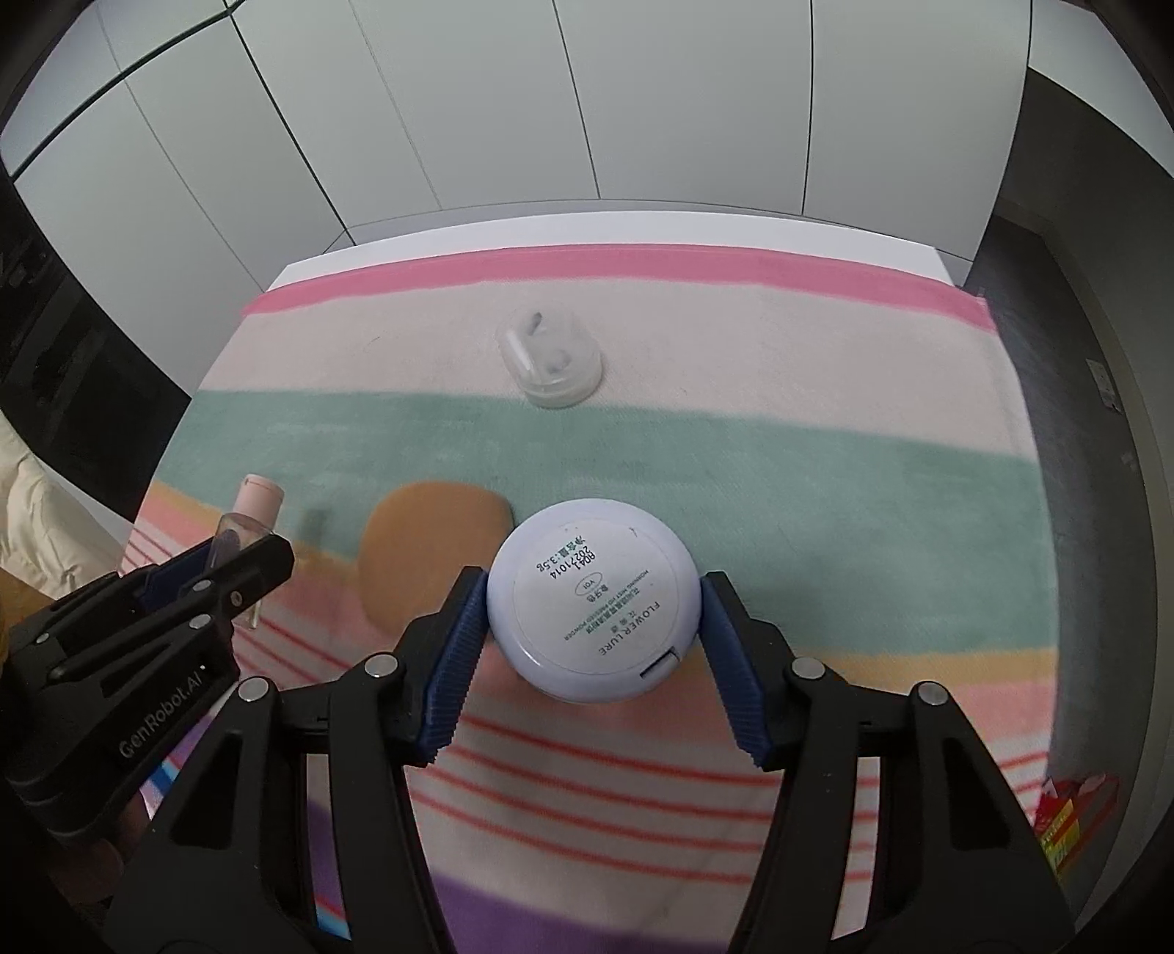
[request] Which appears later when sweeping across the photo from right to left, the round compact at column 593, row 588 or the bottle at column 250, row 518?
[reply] the bottle
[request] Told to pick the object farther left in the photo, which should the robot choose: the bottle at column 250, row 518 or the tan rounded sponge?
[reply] the bottle
